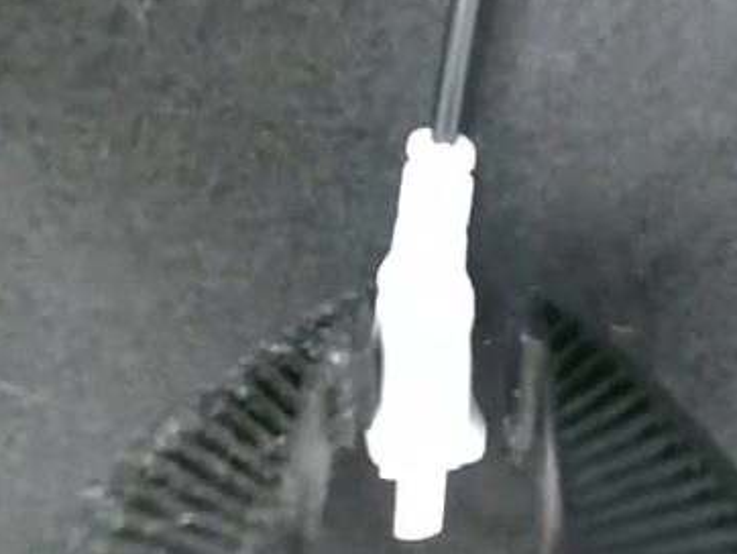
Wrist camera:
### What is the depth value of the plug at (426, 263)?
11.5 cm

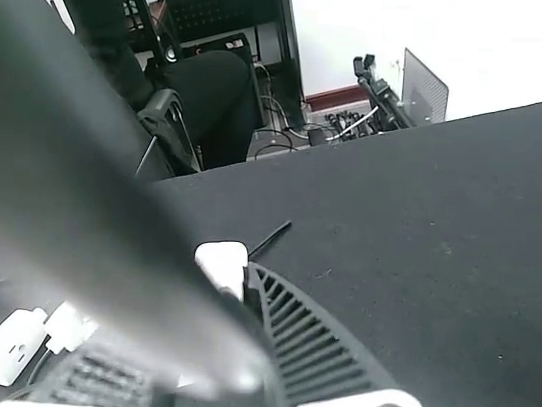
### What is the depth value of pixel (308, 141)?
87.9 cm

